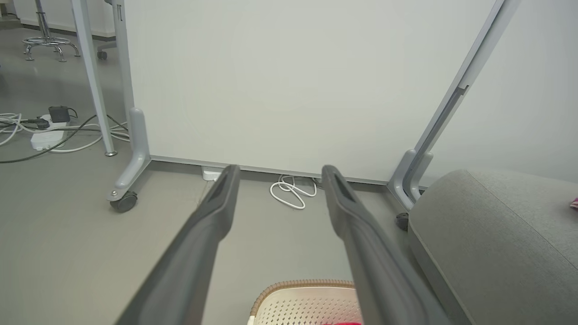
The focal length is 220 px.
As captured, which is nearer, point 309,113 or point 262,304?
point 262,304

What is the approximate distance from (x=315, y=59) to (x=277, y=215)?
1.614ft

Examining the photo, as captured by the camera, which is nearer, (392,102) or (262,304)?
(262,304)

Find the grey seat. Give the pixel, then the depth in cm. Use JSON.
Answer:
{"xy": [496, 234], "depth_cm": 41.5}

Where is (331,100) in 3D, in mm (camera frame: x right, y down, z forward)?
(132, -175, 680)

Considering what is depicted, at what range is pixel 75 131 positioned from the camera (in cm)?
83.8

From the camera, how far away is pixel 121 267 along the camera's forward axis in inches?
19.24

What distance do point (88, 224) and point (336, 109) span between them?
0.767 meters

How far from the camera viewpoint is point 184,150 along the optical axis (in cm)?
72.9

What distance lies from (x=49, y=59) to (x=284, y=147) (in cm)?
202.3

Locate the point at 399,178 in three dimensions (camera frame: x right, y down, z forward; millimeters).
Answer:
(446, 90, 881)

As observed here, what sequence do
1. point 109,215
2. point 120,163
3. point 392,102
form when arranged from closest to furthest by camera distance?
point 109,215 < point 392,102 < point 120,163

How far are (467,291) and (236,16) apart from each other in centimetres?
81.6

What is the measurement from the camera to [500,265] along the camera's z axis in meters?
0.393

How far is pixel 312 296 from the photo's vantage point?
0.412 m

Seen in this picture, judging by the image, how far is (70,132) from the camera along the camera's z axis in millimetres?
837

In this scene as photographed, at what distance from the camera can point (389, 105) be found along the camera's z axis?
0.709 m

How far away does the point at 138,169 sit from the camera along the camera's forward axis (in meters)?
0.669
